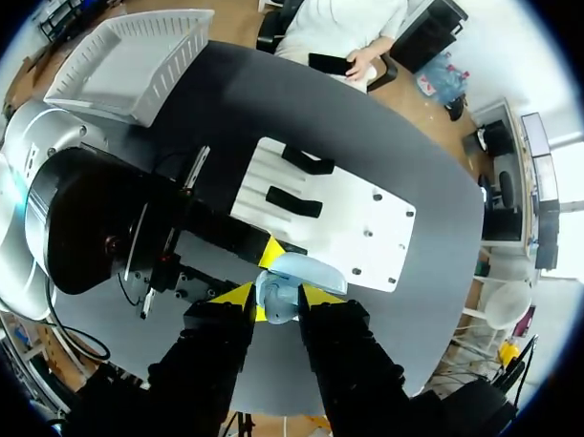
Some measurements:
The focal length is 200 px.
Find the depth of the case near [301, 275].
Answer:
The estimated depth of the case near [301, 275] from the camera is 10.8 cm.
What distance separates pixel [387, 218] from the camera?
Answer:
From the look of it, pixel [387, 218] is 31.0 cm from the camera.
How far back from the lens is pixel [416, 70]?
Answer:
In camera coordinates, pixel [416, 70] has a depth of 132.1 cm.
What is the distance between the camera and pixel [388, 299]?
Answer:
The depth of pixel [388, 299] is 31.6 cm.
how far between the case near [301, 275] and pixel [196, 153]
Answer:
The distance of the case near [301, 275] from pixel [196, 153] is about 9.7 cm.
Say the depth of pixel [327, 213].
Answer:
Pixel [327, 213] lies at roughly 28.5 cm from the camera.
depth of pixel [300, 202]
Answer:
The estimated depth of pixel [300, 202] from the camera is 25.6 cm.
How far does pixel [388, 299] sit from pixel [416, 70]?
Answer:
Pixel [388, 299] lies at a distance from pixel [416, 70] of about 219.6 cm.
